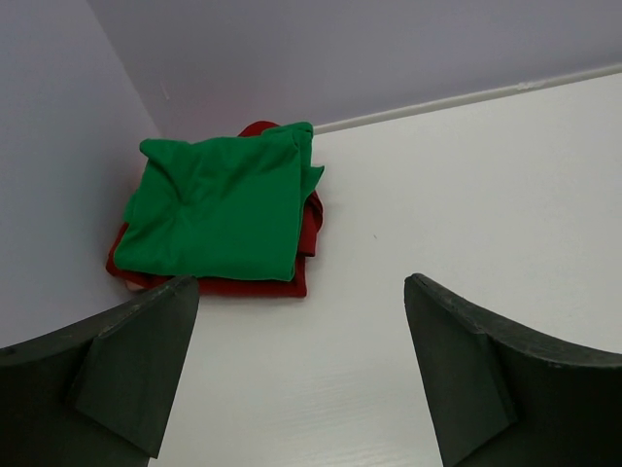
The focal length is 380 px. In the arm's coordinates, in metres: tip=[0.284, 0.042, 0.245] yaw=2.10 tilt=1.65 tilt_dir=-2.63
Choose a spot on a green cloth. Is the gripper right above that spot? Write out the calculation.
Green cloth: at (215, 208)
Spot straight below the gripper: (357, 449)
Offset right in the picture: about -0.135 m
Offset up in the picture: about 0.234 m
Picture right, in the arm's axes = (cos(yaw), sin(yaw)) = (cos(2.10), sin(2.10)) = (-0.505, 0.863)
Picture up, in the arm's axes = (-sin(yaw), cos(yaw)) = (-0.863, -0.505)
Move = offset right * picture right + offset up * picture up = -0.135 * (-0.505, 0.863) + 0.234 * (-0.863, -0.505) = (-0.134, -0.235) m
New position = tip + move = (0.284, 0.042) + (-0.134, -0.235) = (0.150, -0.193) m
Distance to move = sqrt((-0.134)^2 + (-0.235)^2) = 0.271 m
Lined up (within 0.02 m)? 0.271 >= 0.02, so no
